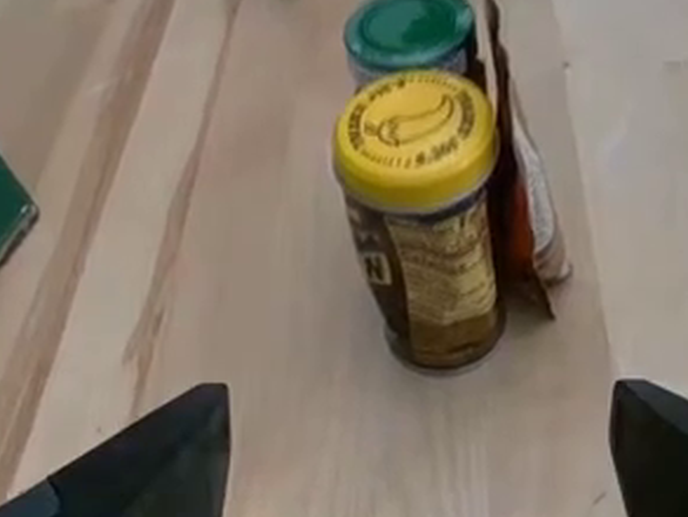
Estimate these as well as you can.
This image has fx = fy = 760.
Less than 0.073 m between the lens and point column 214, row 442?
No.

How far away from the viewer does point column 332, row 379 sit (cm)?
29.9 cm.

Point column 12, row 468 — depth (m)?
0.303 m.

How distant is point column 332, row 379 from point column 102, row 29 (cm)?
31.7 cm.

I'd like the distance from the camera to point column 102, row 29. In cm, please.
49.6 cm.

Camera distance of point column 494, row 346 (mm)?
292 mm.

